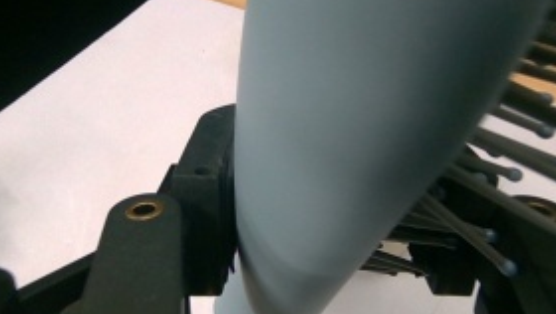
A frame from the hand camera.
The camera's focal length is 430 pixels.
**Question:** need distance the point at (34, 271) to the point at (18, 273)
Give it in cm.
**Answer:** roughly 1.4 cm

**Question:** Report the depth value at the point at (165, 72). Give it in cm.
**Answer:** roughly 50.0 cm

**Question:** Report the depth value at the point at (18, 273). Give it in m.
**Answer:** roughly 0.370 m

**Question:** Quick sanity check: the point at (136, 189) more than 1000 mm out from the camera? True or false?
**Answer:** false

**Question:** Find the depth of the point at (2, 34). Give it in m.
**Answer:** roughly 0.993 m

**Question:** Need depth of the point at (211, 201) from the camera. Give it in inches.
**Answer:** roughly 3.1 in

